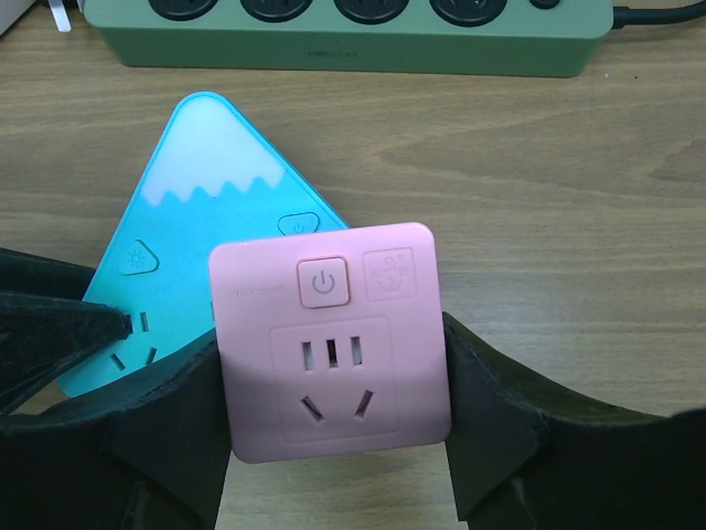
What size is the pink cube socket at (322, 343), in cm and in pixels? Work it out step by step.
True size ≈ 5.8 cm
Edges: (221, 355), (442, 330)
Size in pixels = √((442 - 221)² + (355 - 330)²) = 222 px
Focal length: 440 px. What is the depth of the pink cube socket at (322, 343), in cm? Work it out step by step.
Distance from the camera = focal length × true size / size in pixels = 440 × 5.8 / 222 = 11.5 cm
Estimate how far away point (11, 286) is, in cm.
16.2
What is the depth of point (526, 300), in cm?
20.2
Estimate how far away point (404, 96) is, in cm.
22.2
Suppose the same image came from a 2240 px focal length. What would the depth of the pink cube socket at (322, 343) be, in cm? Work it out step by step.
Distance from the camera = focal length × true size / size in pixels = 2240 × 5.8 / 222 = 58.5 cm
